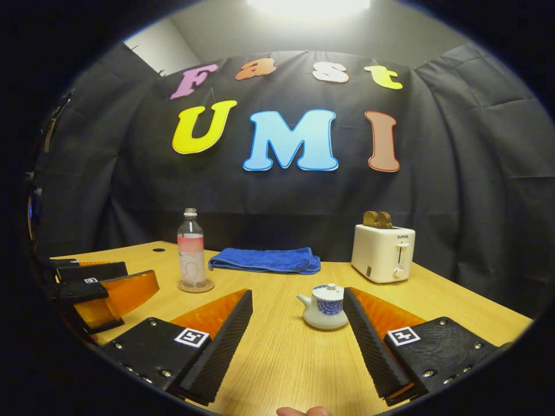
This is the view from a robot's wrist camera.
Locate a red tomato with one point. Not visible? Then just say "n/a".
n/a
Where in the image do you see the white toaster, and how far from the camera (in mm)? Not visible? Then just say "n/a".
[383, 251], 397 mm
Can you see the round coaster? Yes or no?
Yes.
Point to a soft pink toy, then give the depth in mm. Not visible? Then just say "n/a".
n/a
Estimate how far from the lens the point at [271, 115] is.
Roughly 690 mm.
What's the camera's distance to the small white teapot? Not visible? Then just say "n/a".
Roughly 225 mm.
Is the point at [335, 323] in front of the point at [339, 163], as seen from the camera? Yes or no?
Yes.
